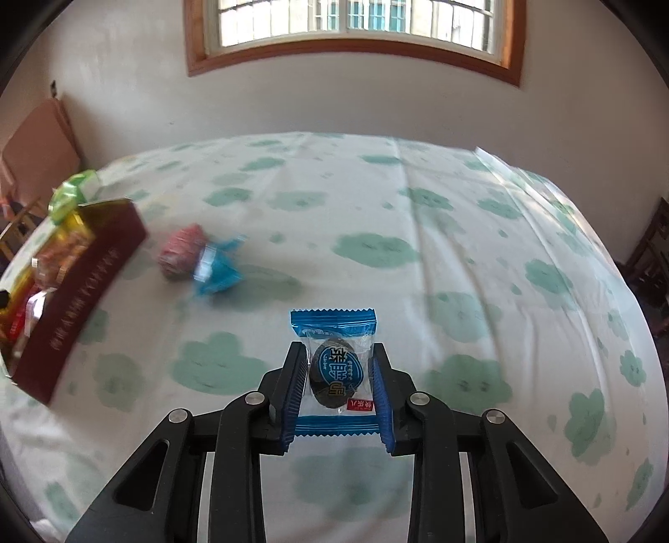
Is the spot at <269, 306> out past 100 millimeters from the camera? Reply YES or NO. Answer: YES
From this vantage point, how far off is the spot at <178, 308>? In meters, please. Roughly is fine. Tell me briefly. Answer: The depth of the spot at <178, 308> is 0.18 meters.
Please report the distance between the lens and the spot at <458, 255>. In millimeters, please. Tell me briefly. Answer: In camera coordinates, the spot at <458, 255> has a depth of 217 millimeters.
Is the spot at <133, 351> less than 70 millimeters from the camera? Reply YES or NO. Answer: NO
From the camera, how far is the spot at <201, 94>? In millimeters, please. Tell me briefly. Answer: The spot at <201, 94> is at a depth of 917 millimeters.
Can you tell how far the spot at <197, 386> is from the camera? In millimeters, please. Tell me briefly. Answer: Seen from the camera, the spot at <197, 386> lies at a depth of 136 millimeters.
